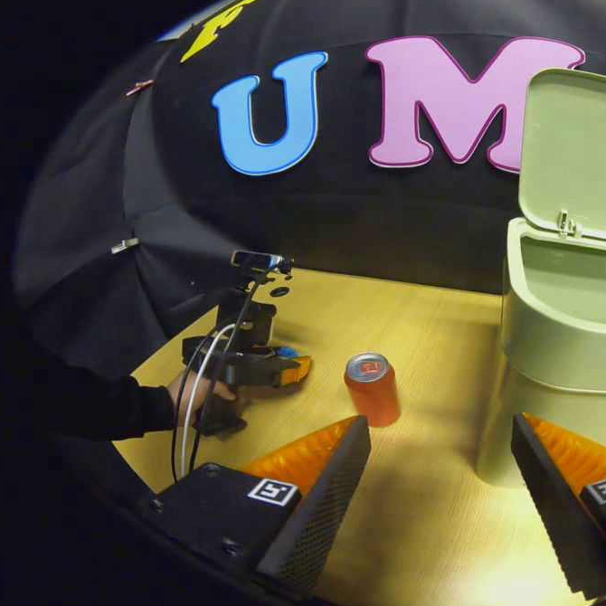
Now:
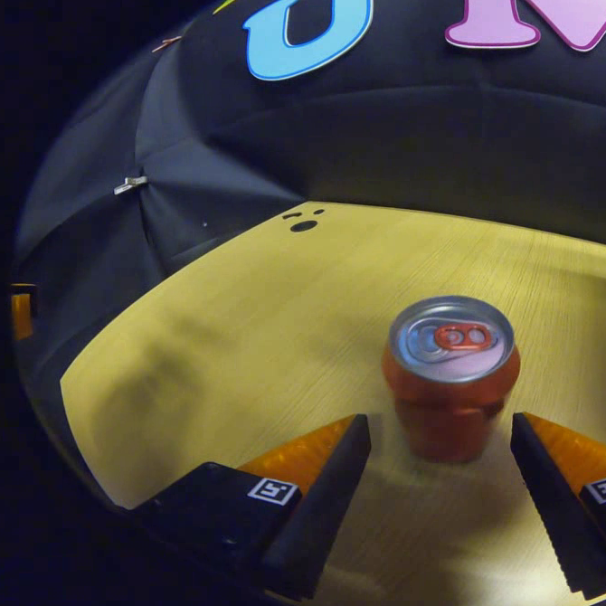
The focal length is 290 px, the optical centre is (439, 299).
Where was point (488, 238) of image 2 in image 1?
[409, 299]
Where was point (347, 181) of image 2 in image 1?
[307, 255]
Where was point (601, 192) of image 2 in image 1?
[483, 262]
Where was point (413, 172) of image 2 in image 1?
[355, 251]
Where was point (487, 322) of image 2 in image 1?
[380, 363]
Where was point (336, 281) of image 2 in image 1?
[311, 337]
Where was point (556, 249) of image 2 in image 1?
[456, 303]
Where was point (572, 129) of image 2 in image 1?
[457, 223]
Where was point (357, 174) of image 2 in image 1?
[315, 250]
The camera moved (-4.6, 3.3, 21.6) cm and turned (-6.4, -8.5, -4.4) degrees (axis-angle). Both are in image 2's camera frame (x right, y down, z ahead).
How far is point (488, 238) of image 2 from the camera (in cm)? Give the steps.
In image 1: (409, 299)
Lens distortion: too large to triangulate
Depth by eye: about 44.4 cm
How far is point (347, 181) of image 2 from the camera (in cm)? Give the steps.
In image 1: (307, 255)
Lens distortion: too large to triangulate
Depth by eye: about 52.8 cm
